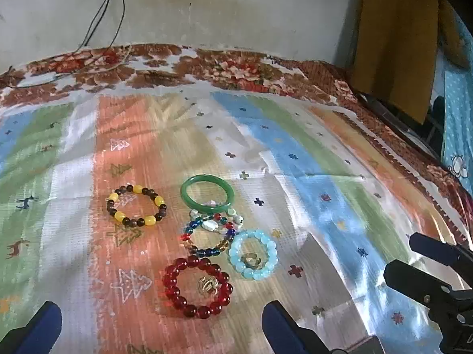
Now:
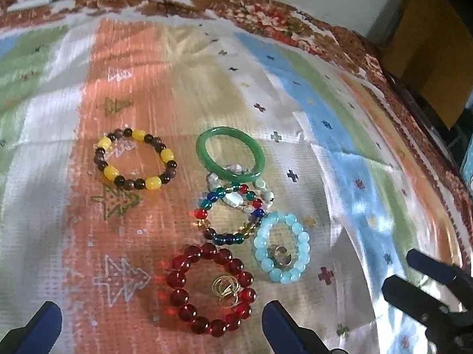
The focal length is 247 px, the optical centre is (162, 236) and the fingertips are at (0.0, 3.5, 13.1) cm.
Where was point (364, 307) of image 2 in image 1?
[337, 291]
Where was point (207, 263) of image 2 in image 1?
[193, 270]
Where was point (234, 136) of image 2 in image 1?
[209, 180]
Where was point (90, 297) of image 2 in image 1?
[109, 296]
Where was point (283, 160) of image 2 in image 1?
[250, 191]
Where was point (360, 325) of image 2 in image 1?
[336, 305]
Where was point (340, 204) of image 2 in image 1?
[306, 216]
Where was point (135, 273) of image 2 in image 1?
[140, 279]
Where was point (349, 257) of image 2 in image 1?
[317, 255]
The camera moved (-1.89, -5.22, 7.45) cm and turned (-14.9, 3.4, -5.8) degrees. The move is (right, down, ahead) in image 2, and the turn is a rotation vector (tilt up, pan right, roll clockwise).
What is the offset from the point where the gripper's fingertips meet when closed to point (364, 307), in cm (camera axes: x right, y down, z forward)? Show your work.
In image 1: (337, 291)
Lens distortion: too large to triangulate
Depth: about 18.4 cm
Right of the camera: about 21.1 cm
Down from the camera: about 7.4 cm
Offset = (right, down, depth) - fingertips = (21.1, 7.4, 18.4) - (0.0, 3.5, 13.1) = (21.1, 3.9, 5.3) cm
Is that point where the fingertips would close? no
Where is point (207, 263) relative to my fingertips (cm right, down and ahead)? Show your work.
In image 1: (193, 270)
Lens distortion: small
Without the rotation = (193, 270) rotated by (14.9, -3.4, 5.8) degrees = (178, 208)
Disparity in y = 208 - 263 = -55 px
Pixels from centre = 208 - 236 = -28 px
Depth = (focal length * move down - pixels from centre * move ahead) / disparity = (247 * (-5.22) - (-28) * 7.45) / (-55) = (-1289.34 - (-208.6)) / (-55) = -1080.74 / (-55) = 19.6 cm
Right of the camera = (x - centre x) * depth / focal length = (207 - 162) * 19.6 / 247 = 3.6 cm
Down from the camera = (y - centre y) * depth / focal length = (263 - 236) * 19.6 / 247 = 2.1 cm
Offset = (right, down, depth) - fingertips = (3.6, 2.1, 19.6) - (0.0, 3.5, 13.1) = (3.6, -1.4, 6.5) cm
Is that point where the fingertips would close? no
